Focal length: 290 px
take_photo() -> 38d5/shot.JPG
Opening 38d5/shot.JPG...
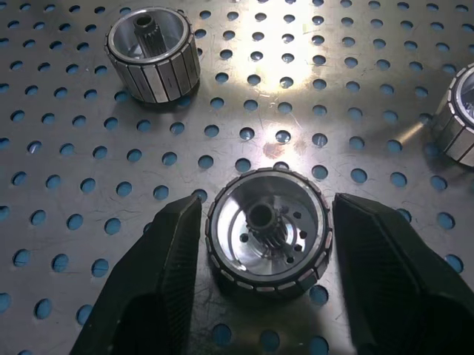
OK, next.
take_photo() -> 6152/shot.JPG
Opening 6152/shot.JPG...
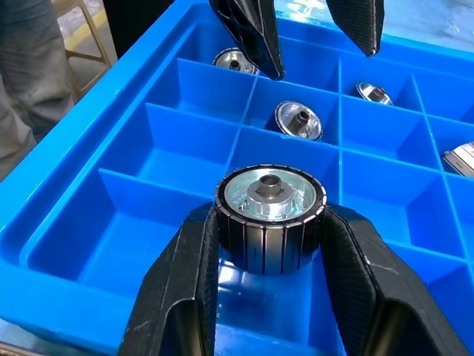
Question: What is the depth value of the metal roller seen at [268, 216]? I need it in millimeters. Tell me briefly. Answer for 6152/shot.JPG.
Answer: It's roughly 86 millimeters from the lens.

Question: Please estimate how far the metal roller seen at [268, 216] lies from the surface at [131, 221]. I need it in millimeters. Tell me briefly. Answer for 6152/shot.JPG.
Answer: Just about 81 millimeters.

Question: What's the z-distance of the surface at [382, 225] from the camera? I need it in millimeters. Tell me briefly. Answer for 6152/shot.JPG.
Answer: 157 millimeters.

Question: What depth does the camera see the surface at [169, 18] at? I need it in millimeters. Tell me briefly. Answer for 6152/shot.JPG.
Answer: It's roughly 189 millimeters from the lens.

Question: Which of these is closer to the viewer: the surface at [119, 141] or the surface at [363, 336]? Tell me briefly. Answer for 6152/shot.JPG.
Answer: I'd say the surface at [363, 336].

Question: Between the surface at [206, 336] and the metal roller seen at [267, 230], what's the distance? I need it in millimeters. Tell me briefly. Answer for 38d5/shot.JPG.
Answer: ~40 millimeters

